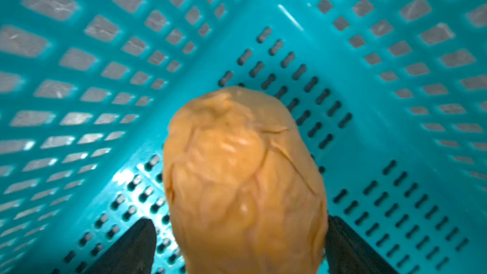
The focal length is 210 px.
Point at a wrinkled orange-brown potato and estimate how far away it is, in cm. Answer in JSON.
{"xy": [246, 190], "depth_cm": 7.2}
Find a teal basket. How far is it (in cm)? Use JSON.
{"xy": [429, 50], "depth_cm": 8.5}
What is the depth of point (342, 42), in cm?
10.7
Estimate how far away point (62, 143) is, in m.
0.091
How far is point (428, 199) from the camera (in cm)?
11.9
